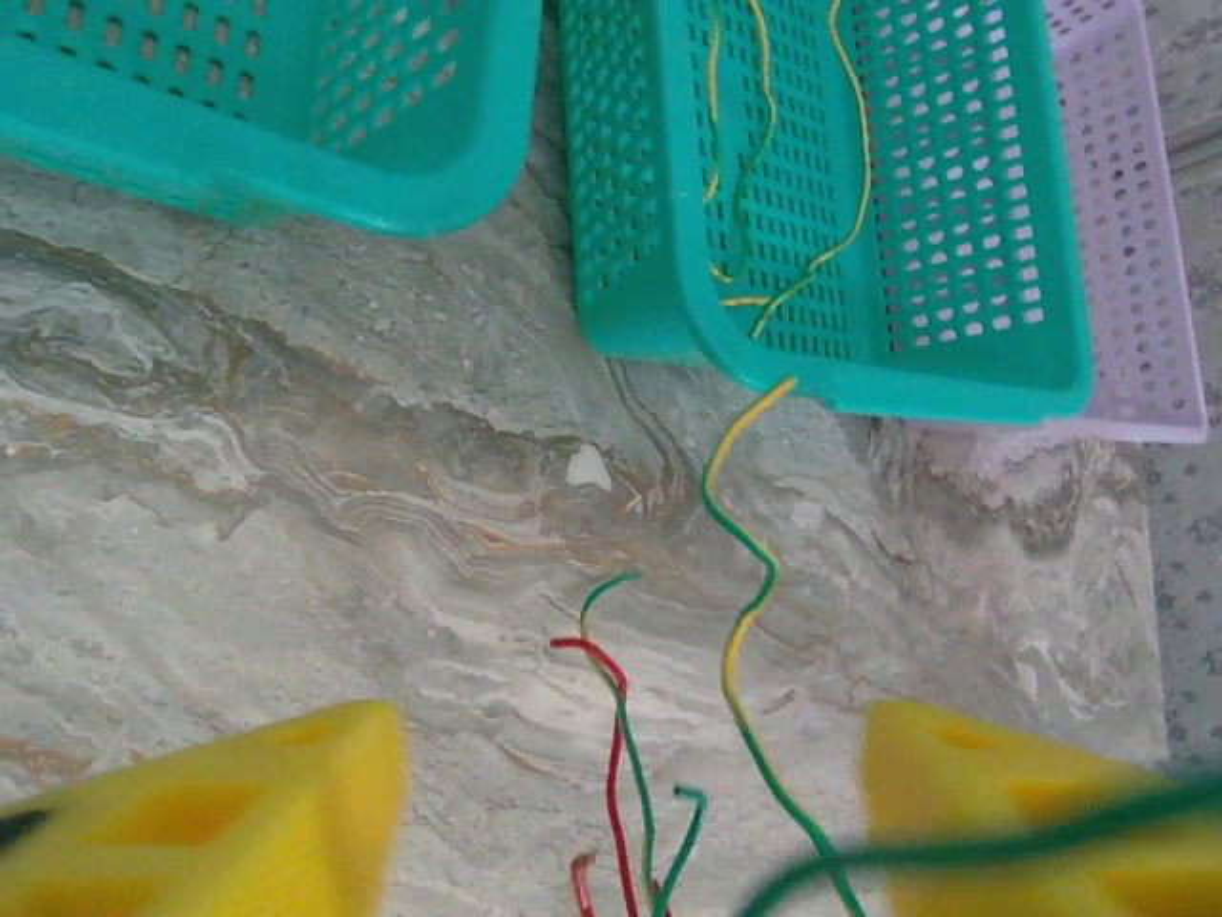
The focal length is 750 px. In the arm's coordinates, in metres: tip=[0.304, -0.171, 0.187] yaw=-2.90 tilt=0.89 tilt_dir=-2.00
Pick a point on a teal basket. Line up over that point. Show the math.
Teal basket: at (948, 316)
Where the gripper would land: (291, 670)
Offset right in the image ≈ 0.296 m
Offset up in the image ≈ 0.170 m
Image right, in the arm's axes = (cos(yaw), sin(yaw)) = (cos(-2.90), sin(-2.90)) = (-0.971, -0.239)
Image up, in the arm's axes = (-sin(yaw), cos(yaw)) = (0.239, -0.971)
Move = offset right * image right + offset up * image up = 0.296 * (-0.971, -0.239) + 0.170 * (0.239, -0.971) = (-0.247, -0.236) m
Goal = tip + move = (0.304, -0.171) + (-0.247, -0.236) = (0.057, -0.407) m
Distance to move = sqrt((-0.247)^2 + (-0.236)^2) = 0.342 m
Lined up already (within 0.02 m)? 0.342 >= 0.02, so no
